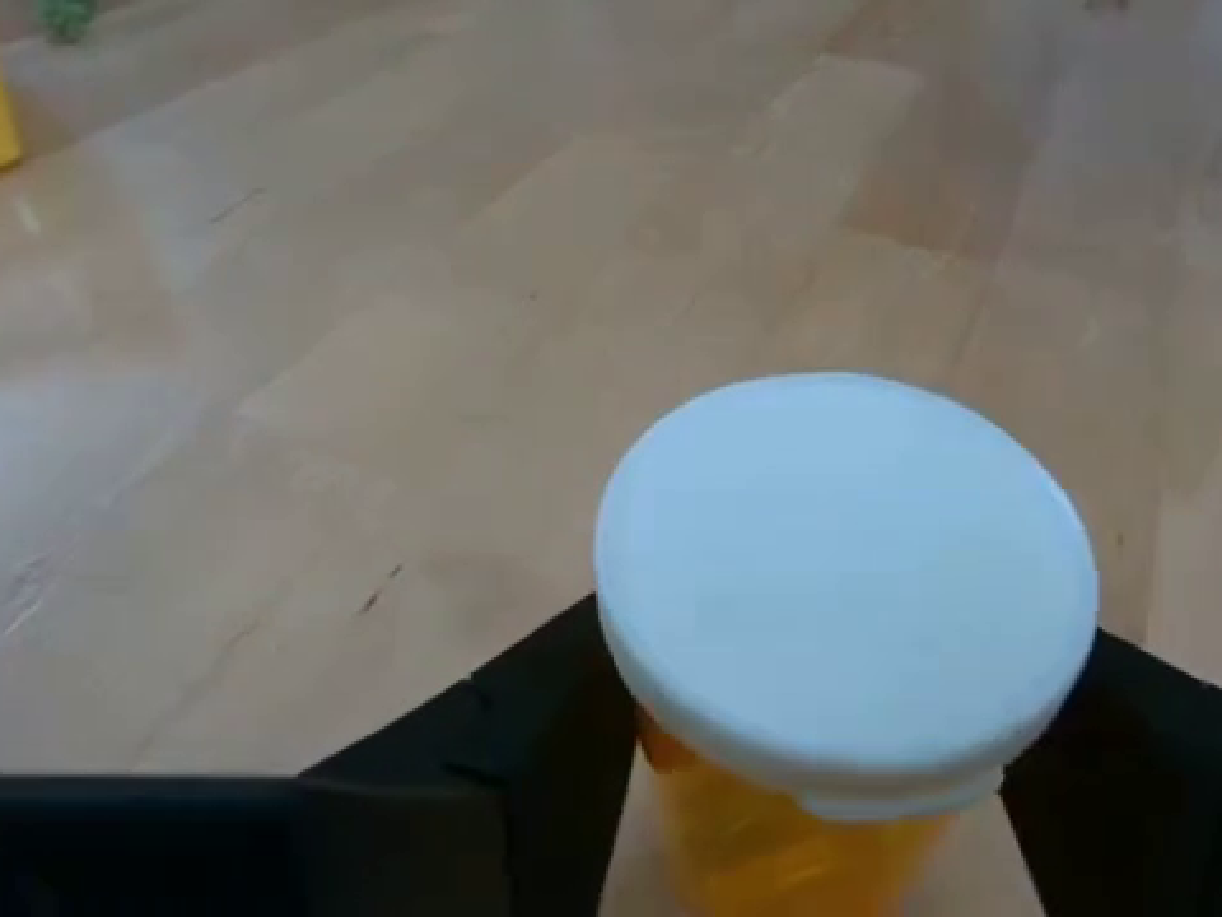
Tell me if the white cap at pixel x=843, y=569 would slide into a 10 cm opening without touching the sides. Yes.
